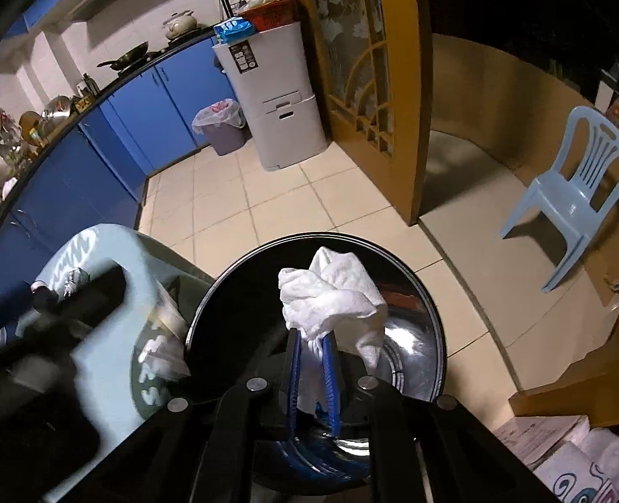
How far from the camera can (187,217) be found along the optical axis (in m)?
1.205

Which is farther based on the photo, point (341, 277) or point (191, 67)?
point (191, 67)

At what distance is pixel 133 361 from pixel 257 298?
0.465 ft

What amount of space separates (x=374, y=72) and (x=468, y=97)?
818 millimetres

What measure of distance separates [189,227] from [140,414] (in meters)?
1.139

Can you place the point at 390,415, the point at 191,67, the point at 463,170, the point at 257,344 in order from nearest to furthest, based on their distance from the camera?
1. the point at 390,415
2. the point at 257,344
3. the point at 463,170
4. the point at 191,67

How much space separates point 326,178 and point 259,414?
3.750 feet

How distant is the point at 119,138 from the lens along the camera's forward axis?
4.097 ft

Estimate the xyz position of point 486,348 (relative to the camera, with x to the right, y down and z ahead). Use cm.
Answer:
(53.5, 28.1, 59.4)

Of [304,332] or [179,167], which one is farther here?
[179,167]

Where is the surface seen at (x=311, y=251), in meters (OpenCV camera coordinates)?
(0.002, 0.000, 0.240)

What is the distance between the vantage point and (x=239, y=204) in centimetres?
116.4

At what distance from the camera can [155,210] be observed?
4.374 feet

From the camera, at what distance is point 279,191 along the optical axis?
3.774 feet

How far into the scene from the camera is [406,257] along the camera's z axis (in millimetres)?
830

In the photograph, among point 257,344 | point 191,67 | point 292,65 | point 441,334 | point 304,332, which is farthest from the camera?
point 191,67

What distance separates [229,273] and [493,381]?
769 millimetres

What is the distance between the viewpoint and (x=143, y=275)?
0.727 ft

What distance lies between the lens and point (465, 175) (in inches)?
37.46

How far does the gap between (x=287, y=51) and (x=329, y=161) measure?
22.83 inches

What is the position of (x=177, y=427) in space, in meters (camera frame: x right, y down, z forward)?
(-0.037, 0.047, 0.051)

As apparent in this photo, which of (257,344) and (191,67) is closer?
(257,344)

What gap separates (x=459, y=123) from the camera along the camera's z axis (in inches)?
44.98
